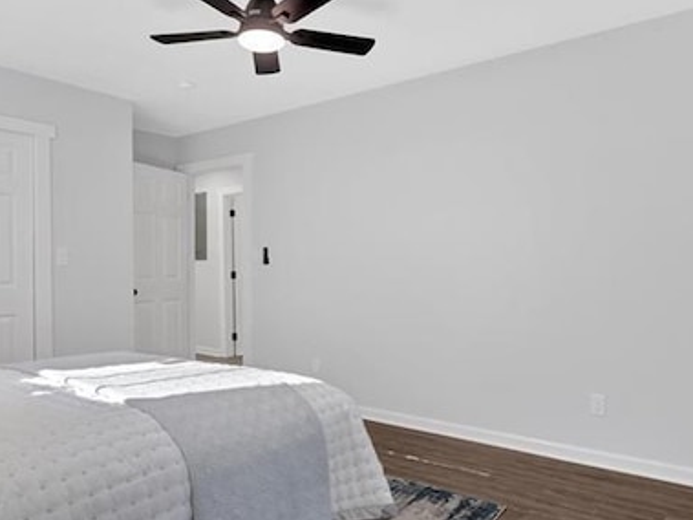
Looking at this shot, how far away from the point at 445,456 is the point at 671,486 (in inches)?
45.6

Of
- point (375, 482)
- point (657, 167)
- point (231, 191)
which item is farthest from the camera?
point (231, 191)

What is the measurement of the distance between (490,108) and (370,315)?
168cm

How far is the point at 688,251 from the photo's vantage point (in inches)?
116

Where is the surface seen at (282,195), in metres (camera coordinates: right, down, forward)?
(-0.56, -0.55, 4.67)

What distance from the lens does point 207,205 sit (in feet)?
23.2

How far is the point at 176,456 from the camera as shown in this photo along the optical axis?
1.48m

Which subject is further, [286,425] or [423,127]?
[423,127]

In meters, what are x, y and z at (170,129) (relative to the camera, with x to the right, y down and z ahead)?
(-1.68, -1.24, 5.15)

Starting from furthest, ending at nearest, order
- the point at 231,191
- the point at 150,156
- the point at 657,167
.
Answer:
the point at 231,191 > the point at 150,156 > the point at 657,167

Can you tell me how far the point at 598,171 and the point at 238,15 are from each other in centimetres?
216

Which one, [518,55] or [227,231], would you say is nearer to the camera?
[518,55]

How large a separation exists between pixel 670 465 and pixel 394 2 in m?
2.80

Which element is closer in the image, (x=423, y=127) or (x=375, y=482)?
(x=375, y=482)

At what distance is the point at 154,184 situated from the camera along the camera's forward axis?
4950mm

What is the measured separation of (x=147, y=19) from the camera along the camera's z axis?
287 centimetres

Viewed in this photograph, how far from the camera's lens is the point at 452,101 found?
12.4ft

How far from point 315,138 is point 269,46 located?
6.40 ft

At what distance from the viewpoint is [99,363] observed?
252cm

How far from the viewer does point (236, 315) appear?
6.86 meters

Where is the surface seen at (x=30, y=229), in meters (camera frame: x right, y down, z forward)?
(-2.14, -0.20, 3.59)

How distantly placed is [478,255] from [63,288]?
2870mm

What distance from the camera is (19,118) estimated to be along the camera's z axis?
3.53 meters
